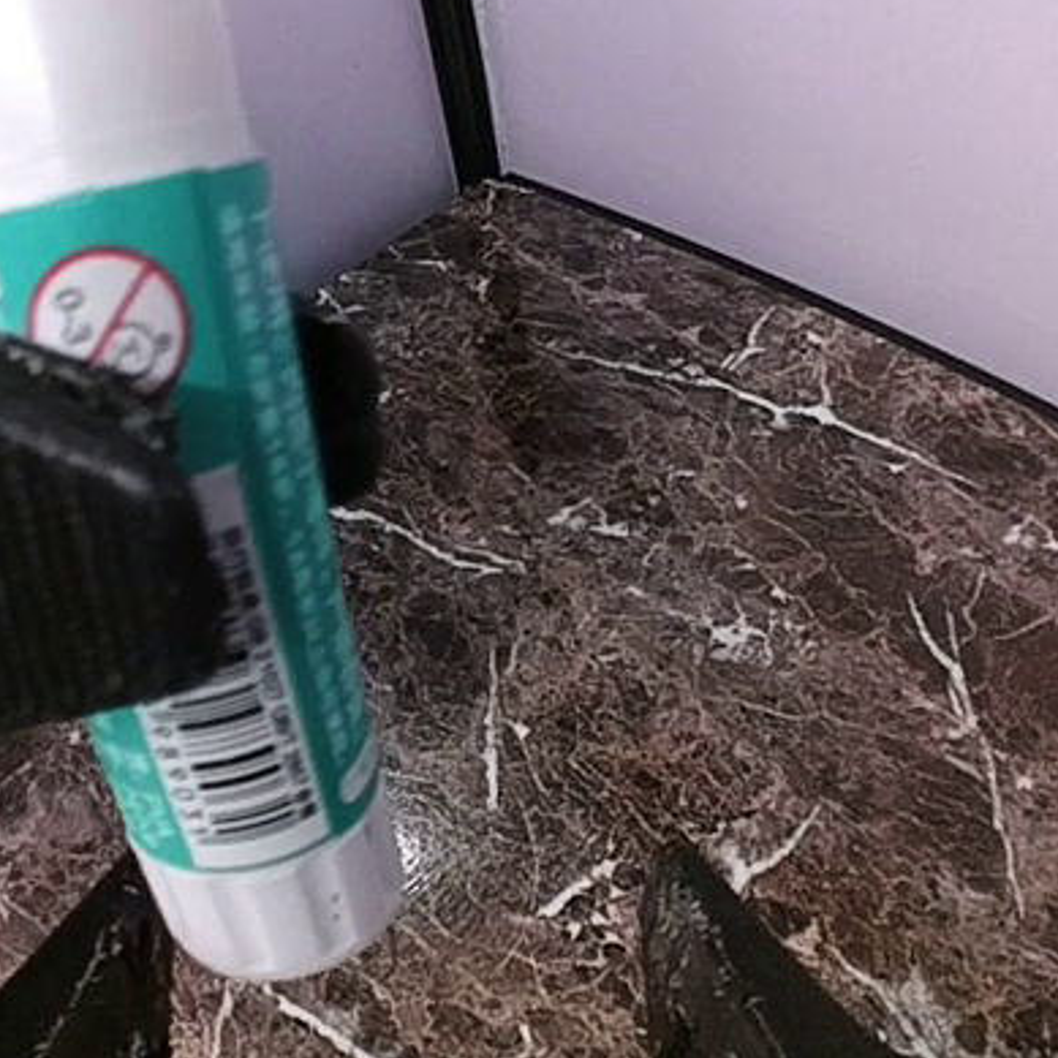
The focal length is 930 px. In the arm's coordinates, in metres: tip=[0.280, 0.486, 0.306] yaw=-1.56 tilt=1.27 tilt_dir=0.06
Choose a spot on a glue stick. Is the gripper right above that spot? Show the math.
Glue stick: at (99, 175)
Where the gripper would land: (407, 888)
Error right in the picture ≈ -0.004 m
Error up in the picture ≈ 0.013 m
Picture right, in the arm's axes = (cos(yaw), sin(yaw)) = (cos(-1.56), sin(-1.56)) = (0.011, -1.000)
Picture up, in the arm's axes = (-sin(yaw), cos(yaw)) = (1.000, 0.011)
Move = error right * picture right + error up * picture up = -0.004 * (0.011, -1.000) + 0.013 * (1.000, 0.011) = (0.013, 0.004) m
Goal = tip + move = (0.280, 0.486) + (0.013, 0.004) = (0.293, 0.490) m
Length of the move = sqrt(0.013^2 + 0.004^2) = 0.014 m
Lined up (within 0.02 m)? 0.014 < 0.02, so yes
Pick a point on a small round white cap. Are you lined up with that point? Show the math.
Small round white cap: at (69, 47)
Where the gripper would land: (407, 888)
Error right in the picture ≈ -0.005 m
Error up in the picture ≈ 0.017 m
Picture right, in the arm's axes = (cos(yaw), sin(yaw)) = (cos(-1.56), sin(-1.56)) = (0.011, -1.000)
Picture up, in the arm's axes = (-sin(yaw), cos(yaw)) = (1.000, 0.011)
Move = error right * picture right + error up * picture up = -0.005 * (0.011, -1.000) + 0.017 * (1.000, 0.011) = (0.017, 0.005) m
Goal = tip + move = (0.280, 0.486) + (0.017, 0.005) = (0.297, 0.491) m
Length of the move = sqrt(0.017^2 + 0.005^2) = 0.018 m
Lined up (within 0.02 m)? 0.018 < 0.02, so yes
